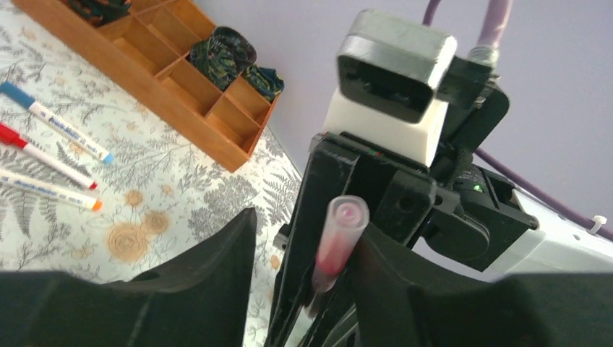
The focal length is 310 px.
(1) When the pink marker pen at pixel (348, 217) is moved to the white pen at pixel (45, 115), does it go right or left in the photo?
A) right B) left
Solution: B)
(2) From the camera's point of view, does the white pen at pixel (45, 115) need to move closer or farther to get to the pink marker pen at pixel (348, 217)?
A) farther B) closer
Solution: B)
(3) which way does the pink marker pen at pixel (348, 217) move in the image to get to the white pen at pixel (45, 115), up or down?
A) down B) up
Solution: B)
